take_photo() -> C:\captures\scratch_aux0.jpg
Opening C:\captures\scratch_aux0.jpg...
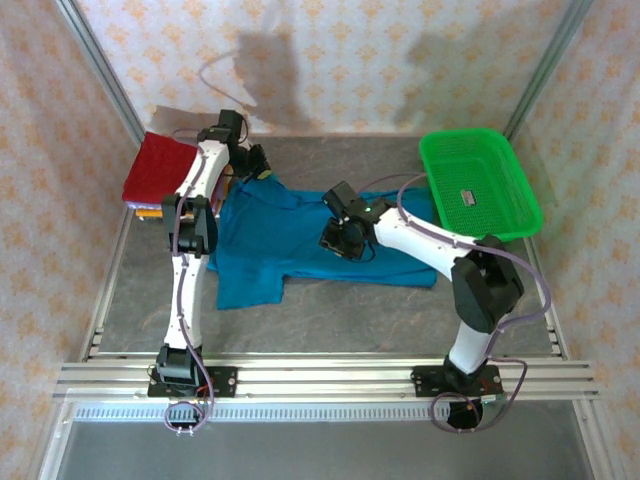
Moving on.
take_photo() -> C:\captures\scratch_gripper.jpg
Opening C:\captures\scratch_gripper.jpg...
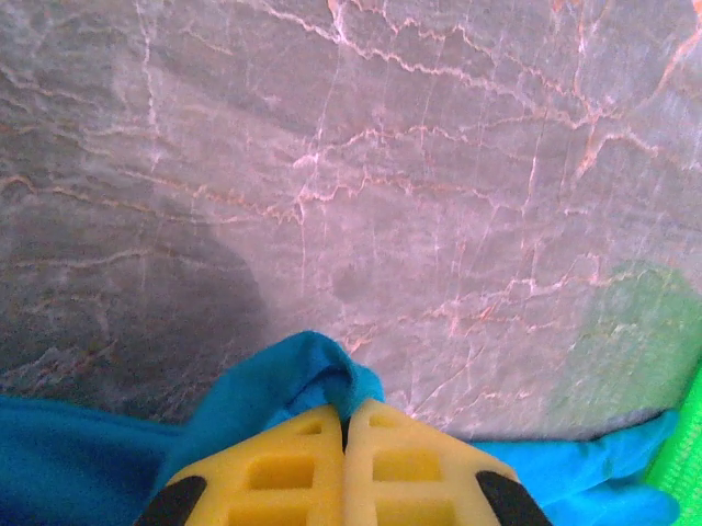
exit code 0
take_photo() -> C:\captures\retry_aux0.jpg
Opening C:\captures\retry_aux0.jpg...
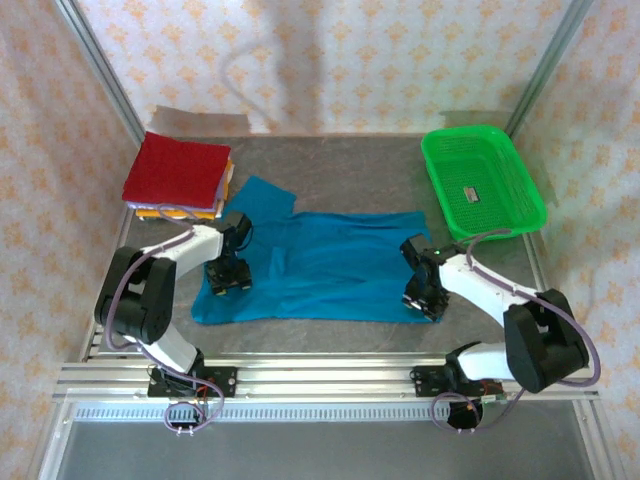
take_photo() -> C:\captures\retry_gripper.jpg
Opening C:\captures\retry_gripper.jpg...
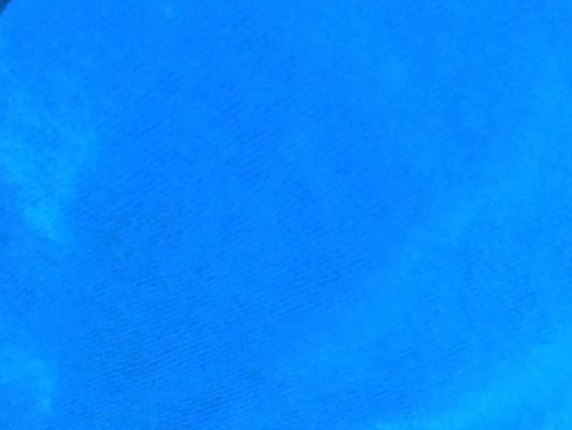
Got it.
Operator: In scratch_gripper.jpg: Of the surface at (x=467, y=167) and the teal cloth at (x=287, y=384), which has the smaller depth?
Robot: the teal cloth at (x=287, y=384)
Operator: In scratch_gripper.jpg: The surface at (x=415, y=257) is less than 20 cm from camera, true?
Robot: yes
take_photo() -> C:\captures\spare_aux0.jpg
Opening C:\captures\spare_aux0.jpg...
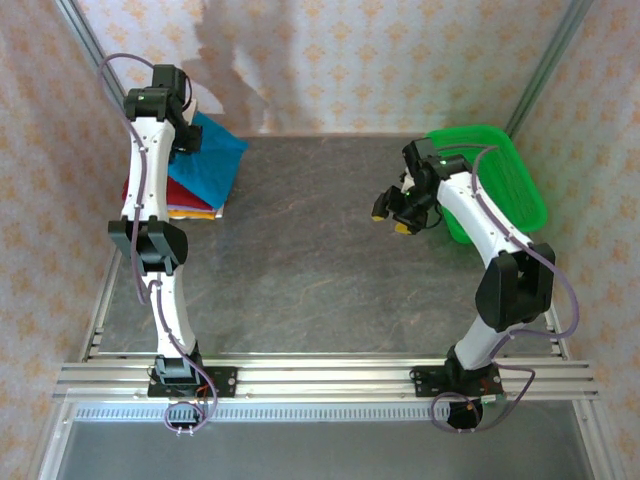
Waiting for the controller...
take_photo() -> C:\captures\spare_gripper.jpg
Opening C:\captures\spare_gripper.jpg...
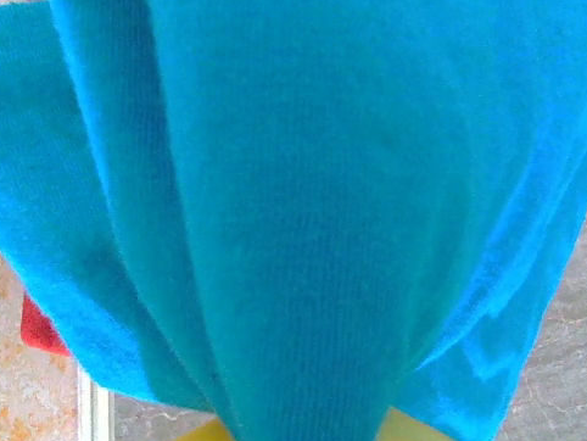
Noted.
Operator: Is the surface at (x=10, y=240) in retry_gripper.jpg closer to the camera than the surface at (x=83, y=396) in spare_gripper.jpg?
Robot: yes
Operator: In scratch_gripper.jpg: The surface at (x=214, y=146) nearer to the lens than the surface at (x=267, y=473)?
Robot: no
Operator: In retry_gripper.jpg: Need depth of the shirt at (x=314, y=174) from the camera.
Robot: ~7.2 cm
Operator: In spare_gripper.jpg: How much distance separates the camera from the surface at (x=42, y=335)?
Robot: ~28.2 cm
